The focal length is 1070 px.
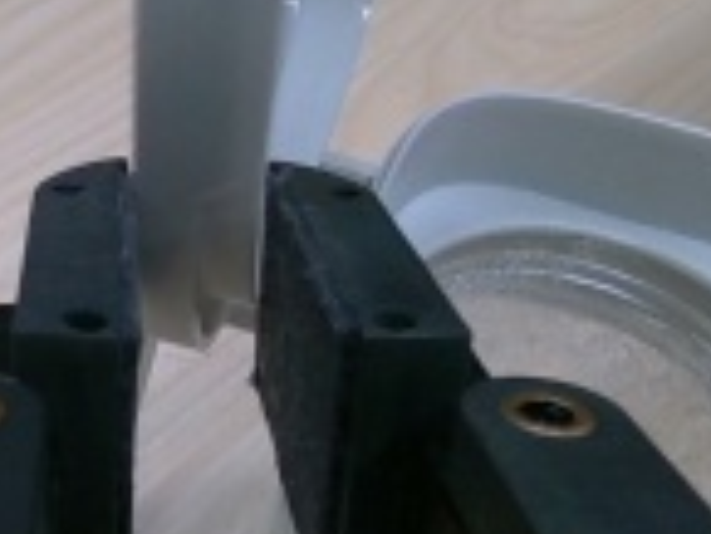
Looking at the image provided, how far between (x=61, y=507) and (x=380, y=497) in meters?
0.03

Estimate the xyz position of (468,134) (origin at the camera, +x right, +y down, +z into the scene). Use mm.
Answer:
(16, -19, 163)

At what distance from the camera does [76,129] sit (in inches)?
11.45

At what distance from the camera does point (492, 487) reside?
7.3 cm

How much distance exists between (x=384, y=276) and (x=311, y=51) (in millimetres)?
66

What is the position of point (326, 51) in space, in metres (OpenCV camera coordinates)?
(-0.005, -0.030, 0.151)

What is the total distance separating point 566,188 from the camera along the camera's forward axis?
0.17 metres

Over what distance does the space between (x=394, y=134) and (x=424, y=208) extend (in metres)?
0.16

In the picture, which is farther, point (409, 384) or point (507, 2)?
point (507, 2)

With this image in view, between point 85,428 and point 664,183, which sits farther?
point 664,183

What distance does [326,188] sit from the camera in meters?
0.11

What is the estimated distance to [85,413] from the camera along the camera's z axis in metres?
0.08

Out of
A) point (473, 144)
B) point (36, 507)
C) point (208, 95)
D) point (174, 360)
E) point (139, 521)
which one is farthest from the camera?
point (174, 360)

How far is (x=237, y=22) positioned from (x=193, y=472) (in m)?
0.16

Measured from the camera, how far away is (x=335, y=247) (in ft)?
0.31

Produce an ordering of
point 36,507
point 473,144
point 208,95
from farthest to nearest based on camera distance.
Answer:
point 473,144 → point 208,95 → point 36,507

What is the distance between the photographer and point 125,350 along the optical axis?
0.08m

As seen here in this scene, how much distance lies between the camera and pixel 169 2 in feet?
0.27

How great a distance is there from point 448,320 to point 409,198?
0.08m

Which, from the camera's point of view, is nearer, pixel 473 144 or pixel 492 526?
pixel 492 526

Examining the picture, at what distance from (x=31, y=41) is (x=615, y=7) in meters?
0.20

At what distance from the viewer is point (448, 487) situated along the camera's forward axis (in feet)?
0.26

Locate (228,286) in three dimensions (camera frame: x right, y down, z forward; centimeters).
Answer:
(-1.3, 0.2, 10.5)
